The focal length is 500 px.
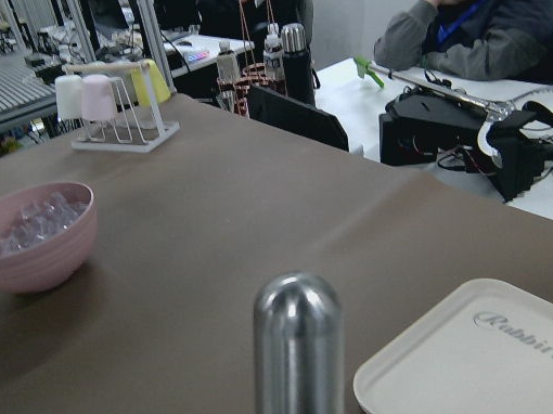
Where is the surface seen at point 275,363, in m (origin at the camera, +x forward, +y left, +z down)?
(0.126, 0.000, 0.039)

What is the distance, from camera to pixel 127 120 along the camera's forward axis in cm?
113.4

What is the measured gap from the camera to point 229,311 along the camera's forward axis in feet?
1.970

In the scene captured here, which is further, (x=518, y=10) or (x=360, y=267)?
(x=518, y=10)

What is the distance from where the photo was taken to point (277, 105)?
1.115m

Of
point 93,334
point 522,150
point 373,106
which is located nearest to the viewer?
point 93,334

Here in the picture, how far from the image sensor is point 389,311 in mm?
561

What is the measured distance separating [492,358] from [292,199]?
1.283 feet

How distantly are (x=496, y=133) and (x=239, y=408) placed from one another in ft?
2.052

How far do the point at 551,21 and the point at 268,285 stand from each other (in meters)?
1.523

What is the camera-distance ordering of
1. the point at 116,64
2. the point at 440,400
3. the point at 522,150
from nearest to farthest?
the point at 440,400, the point at 522,150, the point at 116,64

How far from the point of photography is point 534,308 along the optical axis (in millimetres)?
529

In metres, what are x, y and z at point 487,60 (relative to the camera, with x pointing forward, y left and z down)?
(1.403, -0.585, -0.408)

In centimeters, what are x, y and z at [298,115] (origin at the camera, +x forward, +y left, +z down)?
(104.4, -4.6, -19.2)

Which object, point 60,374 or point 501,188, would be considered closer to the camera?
point 60,374

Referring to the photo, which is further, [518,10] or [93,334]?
[518,10]

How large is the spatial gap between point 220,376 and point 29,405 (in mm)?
205

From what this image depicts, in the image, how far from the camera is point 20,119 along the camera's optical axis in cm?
169.6

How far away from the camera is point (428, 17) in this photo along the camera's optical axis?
155.6 centimetres

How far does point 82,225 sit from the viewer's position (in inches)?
25.97

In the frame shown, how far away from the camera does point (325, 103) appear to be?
4.679ft

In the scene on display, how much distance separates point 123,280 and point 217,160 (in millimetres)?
354

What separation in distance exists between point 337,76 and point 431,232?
3.399 feet
